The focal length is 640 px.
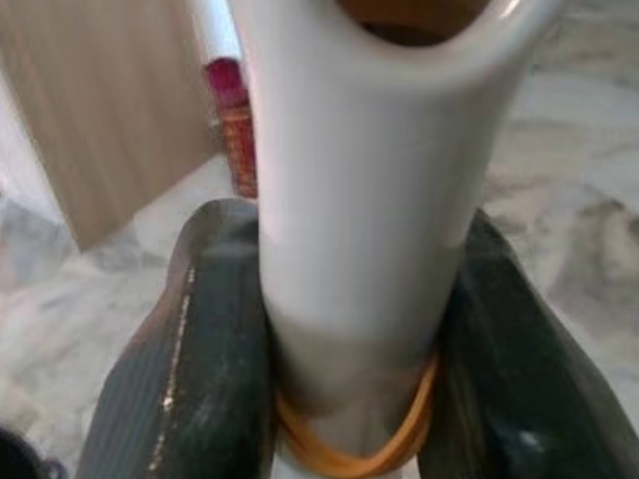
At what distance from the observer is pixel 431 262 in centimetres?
6.2

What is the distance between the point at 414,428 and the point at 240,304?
1.04 inches

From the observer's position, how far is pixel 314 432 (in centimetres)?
7.6

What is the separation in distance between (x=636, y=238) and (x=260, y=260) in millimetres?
1297

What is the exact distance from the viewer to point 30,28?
1.074m

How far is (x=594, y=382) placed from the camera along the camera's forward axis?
65 millimetres

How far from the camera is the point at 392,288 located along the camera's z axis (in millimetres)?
62

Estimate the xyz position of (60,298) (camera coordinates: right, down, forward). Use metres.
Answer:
(-0.516, 0.116, 1.261)

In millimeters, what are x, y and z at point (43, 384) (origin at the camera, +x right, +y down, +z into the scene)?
(-479, 250, 1106)

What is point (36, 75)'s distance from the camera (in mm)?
1117

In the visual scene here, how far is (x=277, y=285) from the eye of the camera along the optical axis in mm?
65

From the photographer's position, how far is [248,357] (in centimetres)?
6.2

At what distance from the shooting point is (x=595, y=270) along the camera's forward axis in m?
1.170

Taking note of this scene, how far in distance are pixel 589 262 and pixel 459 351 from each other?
1.218 meters

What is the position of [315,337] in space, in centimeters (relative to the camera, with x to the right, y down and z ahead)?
(0.0, 1.0, 6.6)
